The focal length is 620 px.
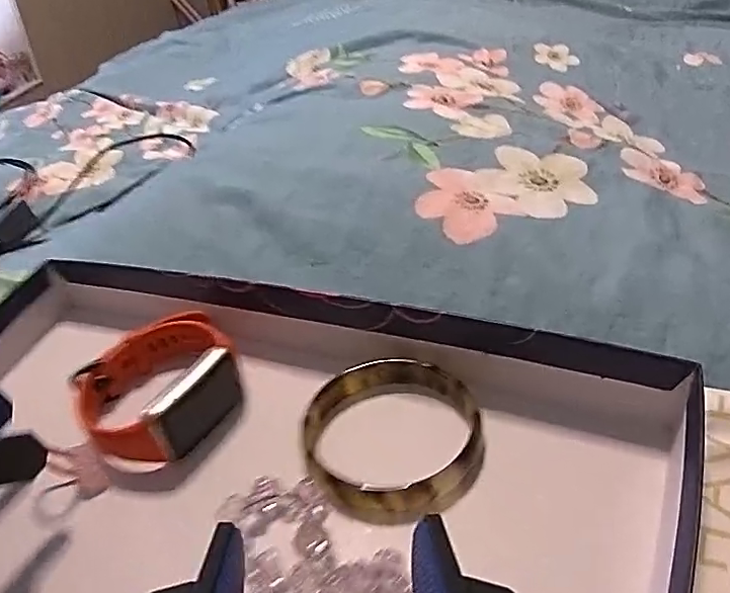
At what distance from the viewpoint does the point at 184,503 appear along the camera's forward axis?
19.8 cm

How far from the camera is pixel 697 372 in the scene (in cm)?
18.0

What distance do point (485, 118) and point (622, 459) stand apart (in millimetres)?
428

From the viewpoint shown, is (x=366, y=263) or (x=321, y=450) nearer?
(x=321, y=450)

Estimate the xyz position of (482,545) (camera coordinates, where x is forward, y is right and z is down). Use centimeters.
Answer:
(17.3, 3.6, 7.4)

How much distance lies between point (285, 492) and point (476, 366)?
0.260ft

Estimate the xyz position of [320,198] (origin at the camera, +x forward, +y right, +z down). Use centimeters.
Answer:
(47.2, -3.3, -7.5)

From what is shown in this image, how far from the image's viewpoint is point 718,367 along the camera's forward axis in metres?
0.32

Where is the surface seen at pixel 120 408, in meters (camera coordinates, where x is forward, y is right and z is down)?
(0.239, -0.100, 0.044)

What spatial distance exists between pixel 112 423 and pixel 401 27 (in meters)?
0.72

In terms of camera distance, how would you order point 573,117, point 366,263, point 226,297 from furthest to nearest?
point 573,117 > point 366,263 > point 226,297

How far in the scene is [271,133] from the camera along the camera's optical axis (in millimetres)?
567

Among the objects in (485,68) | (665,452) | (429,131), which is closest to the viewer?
(665,452)

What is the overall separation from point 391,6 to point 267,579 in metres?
0.95

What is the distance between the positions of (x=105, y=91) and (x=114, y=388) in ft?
3.18

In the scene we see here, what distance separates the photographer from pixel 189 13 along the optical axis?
263.8 centimetres

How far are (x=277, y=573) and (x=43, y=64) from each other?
8.359ft

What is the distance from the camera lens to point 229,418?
228 mm

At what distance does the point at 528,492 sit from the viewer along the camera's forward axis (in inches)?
7.34

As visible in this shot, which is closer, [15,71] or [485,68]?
[485,68]

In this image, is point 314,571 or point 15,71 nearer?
point 314,571

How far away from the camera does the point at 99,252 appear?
1.588 feet

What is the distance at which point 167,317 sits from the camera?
0.27 m
